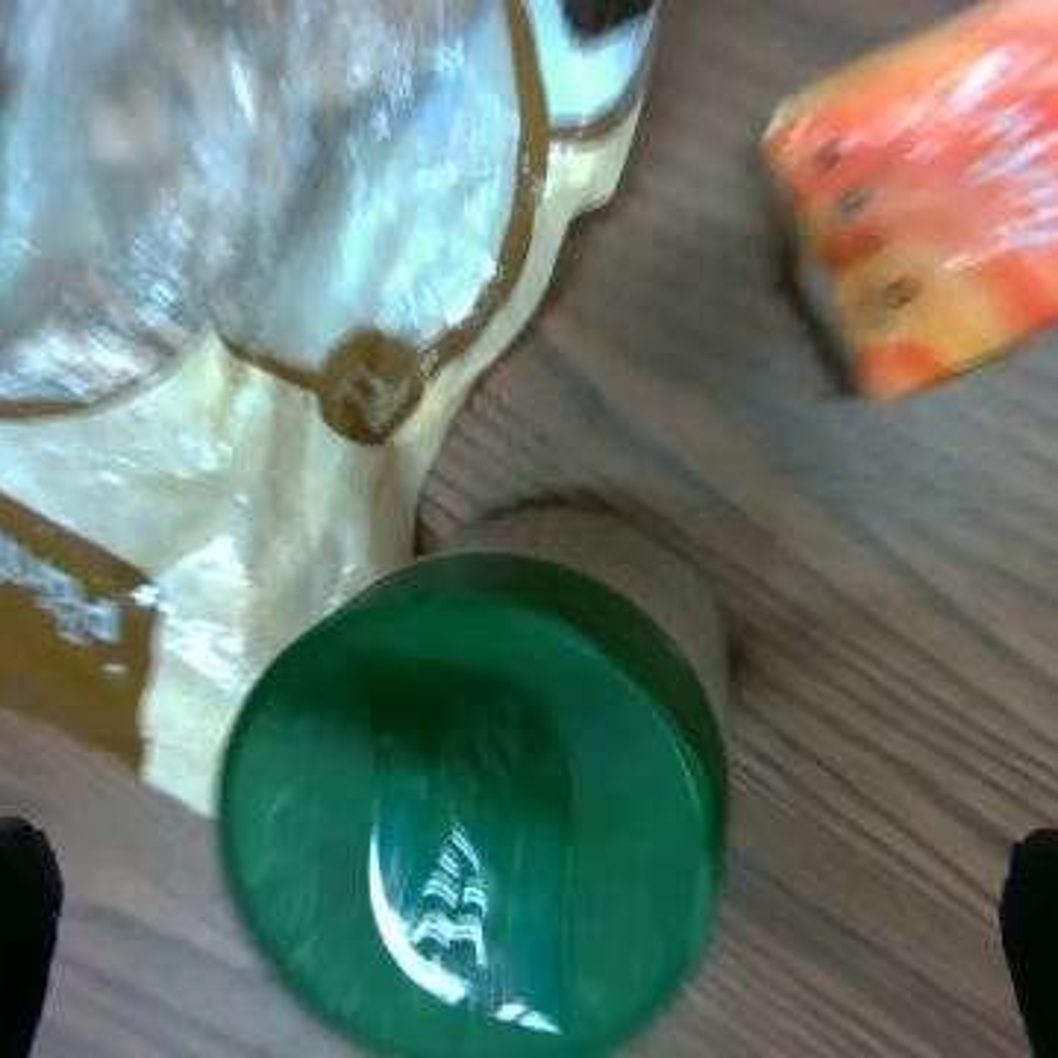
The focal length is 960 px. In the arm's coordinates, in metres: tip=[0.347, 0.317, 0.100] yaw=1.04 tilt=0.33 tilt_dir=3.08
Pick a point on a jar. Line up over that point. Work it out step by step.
Jar: at (471, 794)
Going straight down, the gripper lands at: (563, 829)
Gap right in the picture ≈ -0.011 m
Gap up in the picture ≈ 0.004 m
Picture right, in the arm's axes = (cos(yaw), sin(yaw)) = (cos(1.04), sin(1.04)) = (0.506, 0.862)
Picture up, in the arm's axes = (-sin(yaw), cos(yaw)) = (-0.862, 0.506)
Move = gap right × picture right + gap up × picture up = -0.011 × (0.506, 0.862) + 0.004 × (-0.862, 0.506) = (-0.009, -0.007) m
New position = tip + move = (0.347, 0.317) + (-0.009, -0.007) = (0.338, 0.310) m
Length of the move = √((-0.009)² + (-0.007)²) = 0.011 m
Lined up already (within 0.02 m)? 0.011 < 0.02, so yes
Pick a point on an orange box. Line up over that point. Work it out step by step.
Orange box: at (1044, 192)
Going straight down, the gripper lands at: (563, 829)
Gap right in the picture ≈ 0.065 m
Gap up in the picture ≈ 0.080 m
Picture right, in the arm's axes = (cos(yaw), sin(yaw)) = (cos(1.04), sin(1.04)) = (0.506, 0.862)
Picture up, in the arm's axes = (-sin(yaw), cos(yaw)) = (-0.862, 0.506)
Move = gap right × picture right + gap up × picture up = 0.065 × (0.506, 0.862) + 0.080 × (-0.862, 0.506) = (-0.036, 0.097) m
New position = tip + move = (0.347, 0.317) + (-0.036, 0.097) = (0.311, 0.414) m
Length of the move = √((-0.036)² + 0.097²) = 0.103 m
Lined up already (within 0.02 m)? 0.103 ≥ 0.02, so no
